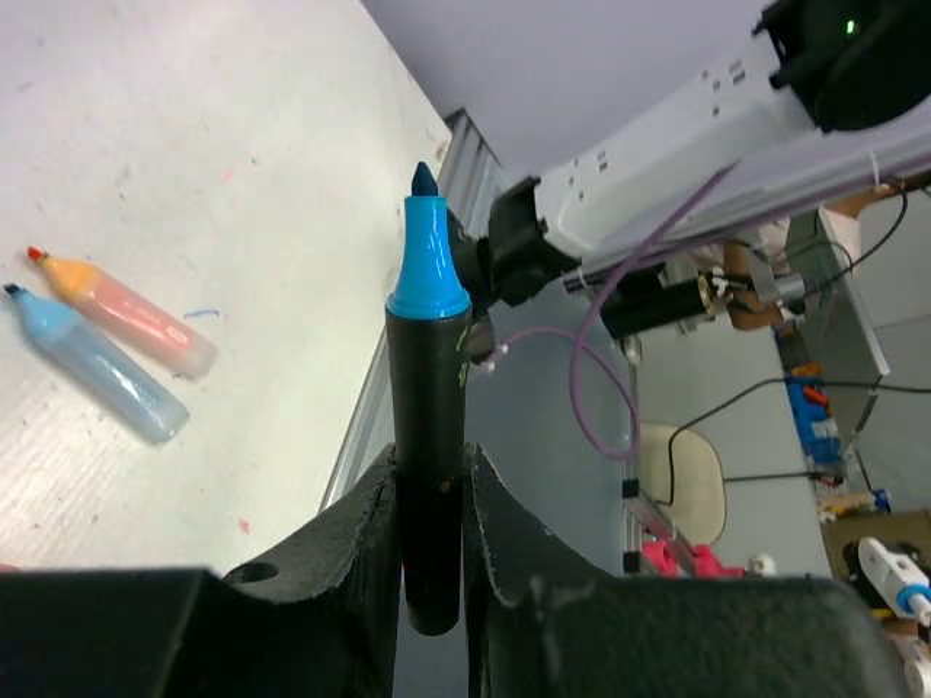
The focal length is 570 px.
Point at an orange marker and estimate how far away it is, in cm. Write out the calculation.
Location: (89, 290)
Edge pixels: (105, 329), (130, 290)
Apparent span = √((130 − 105)² + (329 − 290)²) = 46 px
Actual span ≈ 2.4 cm
Distance = focal length × actual span ÷ apparent span = 570 × 2.4 ÷ 46 = 29.7 cm
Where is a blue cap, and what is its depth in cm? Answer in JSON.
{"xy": [428, 291], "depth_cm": 10.3}
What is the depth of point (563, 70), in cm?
67.8
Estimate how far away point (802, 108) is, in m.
0.34
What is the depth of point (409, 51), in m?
0.69
